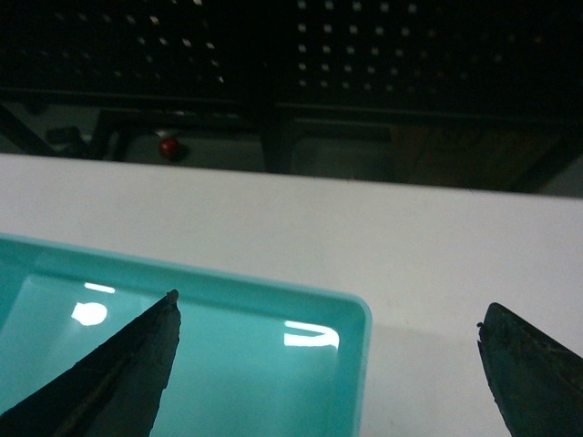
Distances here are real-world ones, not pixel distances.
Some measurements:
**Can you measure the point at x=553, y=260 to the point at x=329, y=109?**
I get 40.9 centimetres.

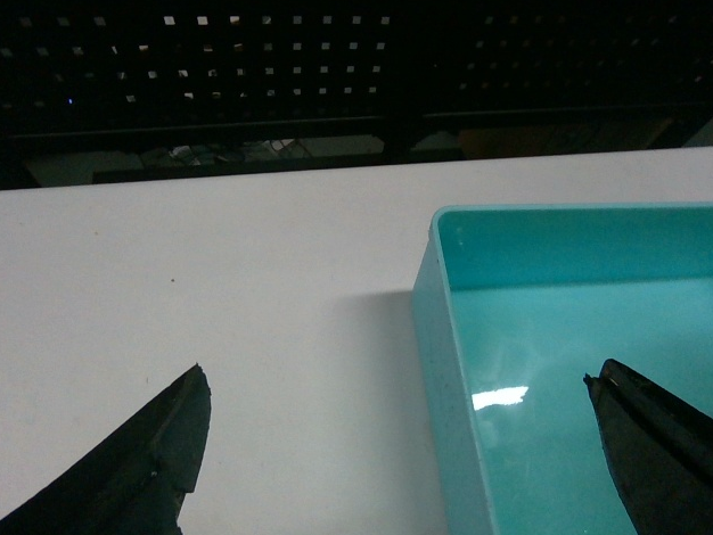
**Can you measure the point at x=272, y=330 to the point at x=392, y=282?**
I get 9.3 centimetres.

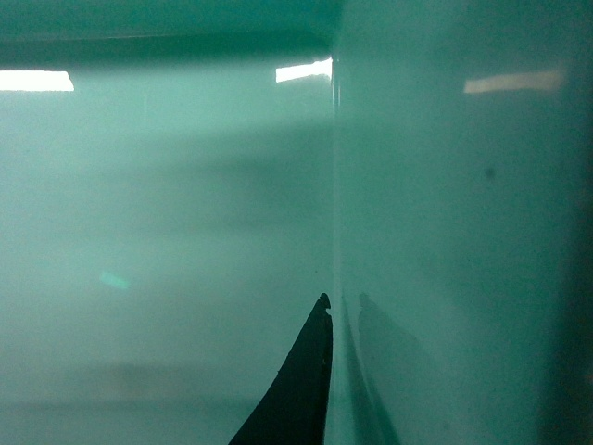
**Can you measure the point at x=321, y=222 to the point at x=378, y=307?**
I get 4.1 centimetres.

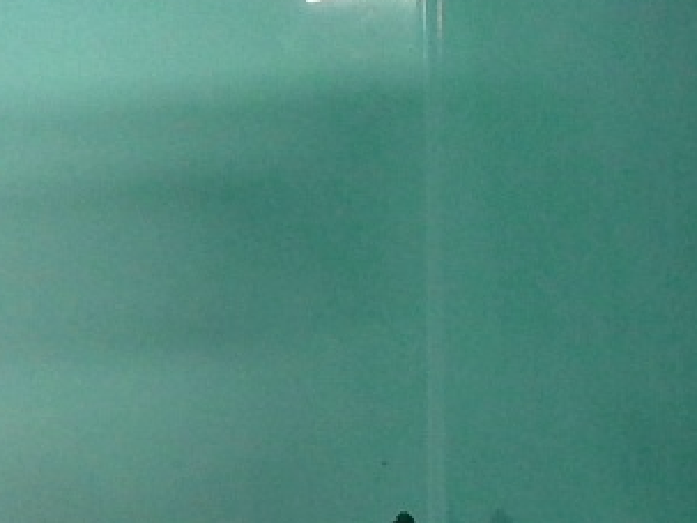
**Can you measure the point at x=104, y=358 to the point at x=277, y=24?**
I get 5.2 centimetres.

